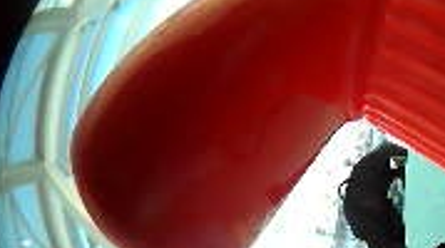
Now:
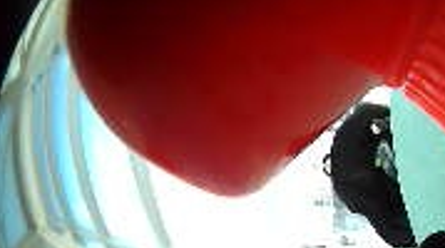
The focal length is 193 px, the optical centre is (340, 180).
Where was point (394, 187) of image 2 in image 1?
[400, 220]
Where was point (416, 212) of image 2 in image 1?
[416, 237]
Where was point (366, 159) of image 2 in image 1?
[381, 191]
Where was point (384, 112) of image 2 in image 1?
[406, 154]
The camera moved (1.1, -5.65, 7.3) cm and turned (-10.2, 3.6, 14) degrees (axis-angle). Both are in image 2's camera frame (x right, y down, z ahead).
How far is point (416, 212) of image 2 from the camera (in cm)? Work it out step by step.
Same point in image 1: (416, 237)
Lens distortion: too large to triangulate
Depth ≈ 41.2 cm
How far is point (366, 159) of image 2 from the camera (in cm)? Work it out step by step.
Same point in image 1: (381, 191)
Lens distortion: small
With the camera's turn undone = (381, 191) rotated by (10.2, -3.6, -14) degrees = (366, 148)
Shift in y = 148 - 159 = -11 px
Pixels from centre = 148 - 180 = -32 px
Depth = (focal length · move down - pixels from centre · move ahead) / shift = (193 · (-5.65) - (-32) · 7.3) / (-11) = (-1090.45 - (-233.6)) / (-11) = -856.85 / (-11) = 77.9 cm
